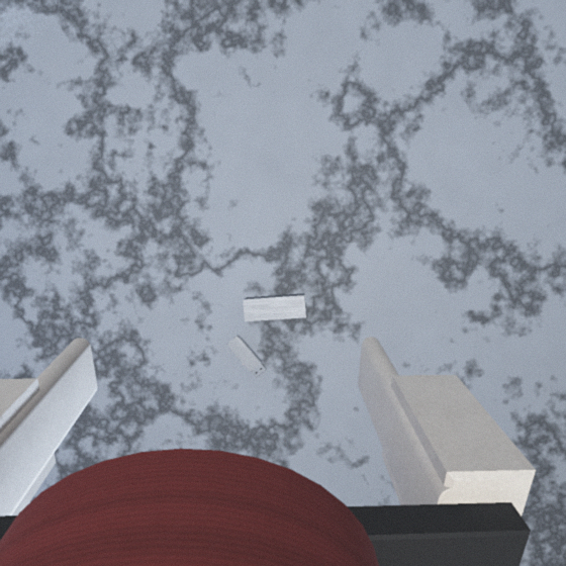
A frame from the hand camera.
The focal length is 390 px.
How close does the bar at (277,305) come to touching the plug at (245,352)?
20 mm.
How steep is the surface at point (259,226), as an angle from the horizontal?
0 deg.
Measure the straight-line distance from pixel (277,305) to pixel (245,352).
63 mm.
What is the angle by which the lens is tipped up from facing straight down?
5 deg.
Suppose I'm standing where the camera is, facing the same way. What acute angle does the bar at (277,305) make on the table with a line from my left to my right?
4 deg.
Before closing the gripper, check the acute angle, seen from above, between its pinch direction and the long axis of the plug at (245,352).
49 deg.
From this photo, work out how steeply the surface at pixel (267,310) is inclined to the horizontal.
0 deg.
